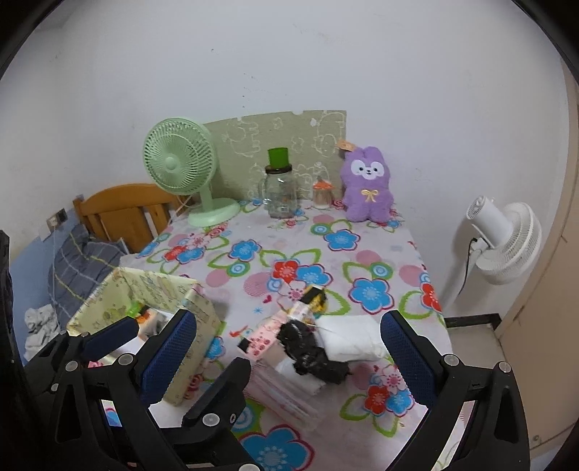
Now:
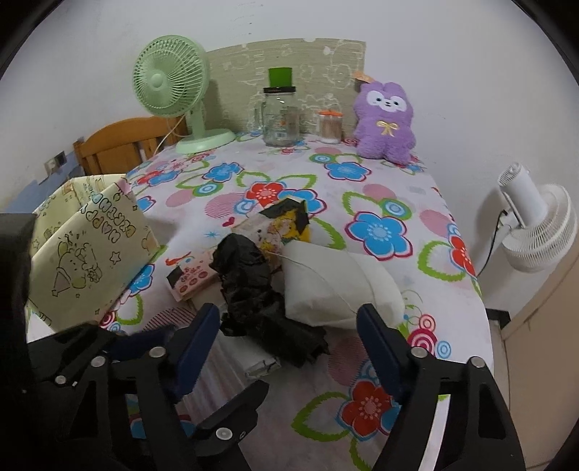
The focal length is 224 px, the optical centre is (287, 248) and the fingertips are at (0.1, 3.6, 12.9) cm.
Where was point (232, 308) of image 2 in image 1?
[301, 361]
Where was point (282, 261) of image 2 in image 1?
[318, 329]
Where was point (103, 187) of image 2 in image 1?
[170, 285]
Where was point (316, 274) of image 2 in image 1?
[340, 335]
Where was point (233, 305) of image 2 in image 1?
[302, 359]
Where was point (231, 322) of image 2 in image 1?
[300, 368]
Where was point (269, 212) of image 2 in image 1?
[305, 299]
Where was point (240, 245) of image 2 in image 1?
[299, 327]
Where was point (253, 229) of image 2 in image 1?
[299, 313]
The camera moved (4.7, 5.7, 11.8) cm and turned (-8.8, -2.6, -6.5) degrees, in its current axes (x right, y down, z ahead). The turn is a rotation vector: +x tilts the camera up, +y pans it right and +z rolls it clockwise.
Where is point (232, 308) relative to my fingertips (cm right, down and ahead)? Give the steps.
Same point in image 1: (301, 361)
Lens distortion: small
With the camera's turn undone = (301, 361) rotated by (8.8, 2.6, 6.5) degrees = (300, 322)
Parallax in x = 300 - 232 = 68 px
Pixels from centre = 300 - 287 = 13 px
Depth = (focal length * move right - pixels from centre * move ahead) / parallax = (224 * 4.7 - 13 * 11.8) / 68 = (1052.8 - 153.4) / 68 = 899.4 / 68 = 13.2 cm
Right of the camera ≈ -3.4 cm
Down from the camera ≈ 3.7 cm
Offset = (right, down, depth) - fingertips = (-3.4, 3.7, 13.2) - (0.1, 3.6, 12.9) = (-3.5, 0.1, 0.3) cm
If I closed now, would that point be between the fingertips? maybe
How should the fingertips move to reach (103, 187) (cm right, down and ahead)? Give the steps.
Same point in image 1: (170, 285)
Lens distortion: too large to triangulate
Depth ≈ 17.9 cm
Right of the camera ≈ -20.5 cm
Down from the camera ≈ -6.8 cm
Offset = (right, down, depth) - fingertips = (-20.5, -6.8, 17.9) - (0.1, 3.6, 12.9) = (-20.6, -10.4, 5.0) cm
If I closed now, would that point be between the fingertips? no
